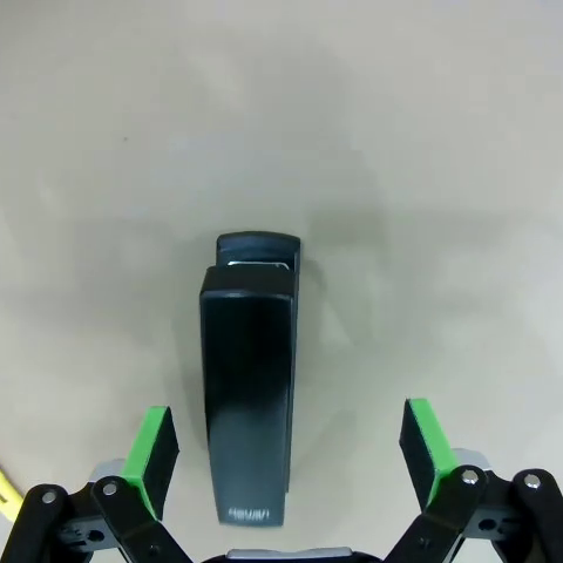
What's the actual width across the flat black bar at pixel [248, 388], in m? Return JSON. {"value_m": 0.027}
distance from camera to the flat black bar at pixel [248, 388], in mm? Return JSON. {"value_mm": 125}
